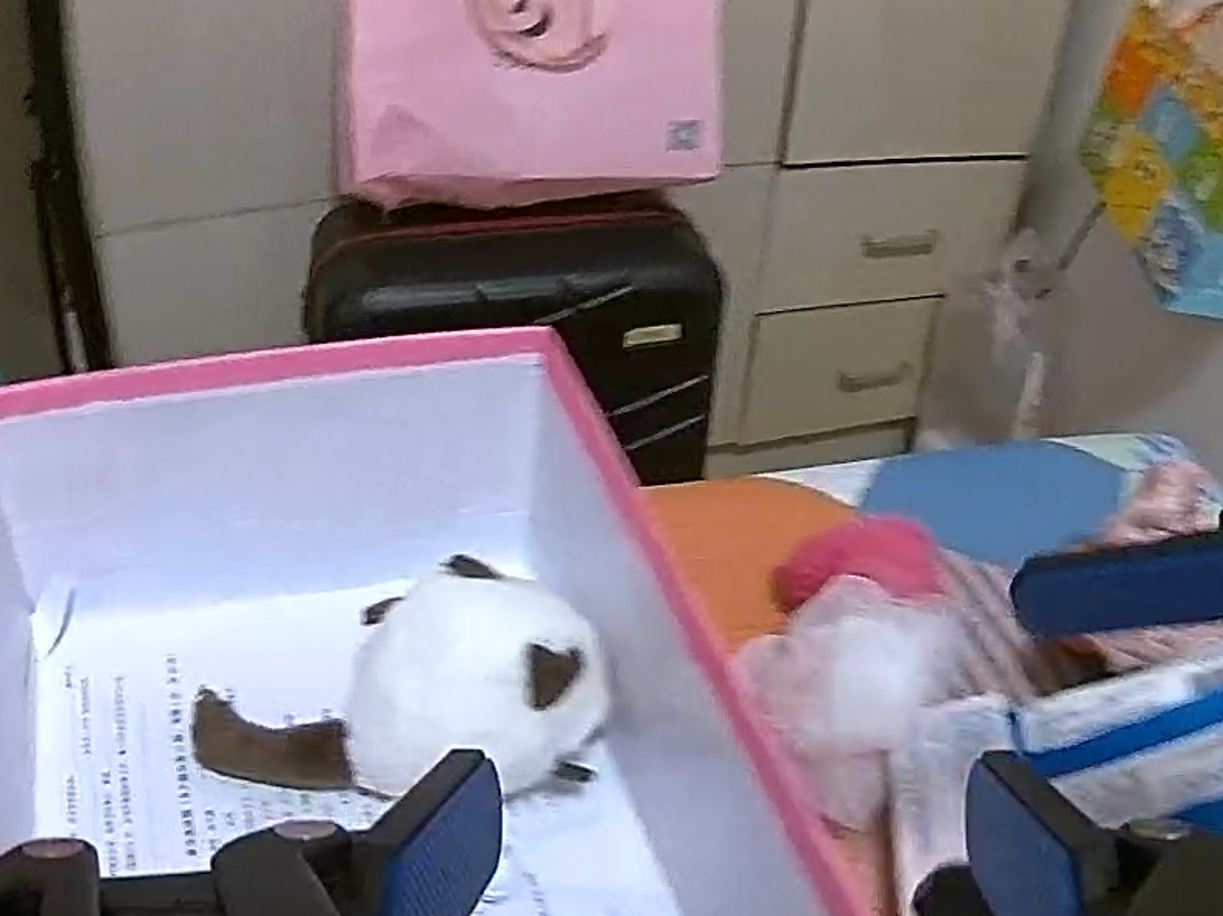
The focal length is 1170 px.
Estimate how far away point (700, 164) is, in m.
0.98
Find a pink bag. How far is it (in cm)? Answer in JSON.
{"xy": [531, 44], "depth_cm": 90.1}
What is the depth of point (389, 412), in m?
0.39
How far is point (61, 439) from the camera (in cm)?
34.6
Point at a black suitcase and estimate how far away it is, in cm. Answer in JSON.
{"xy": [616, 276], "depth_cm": 96.0}
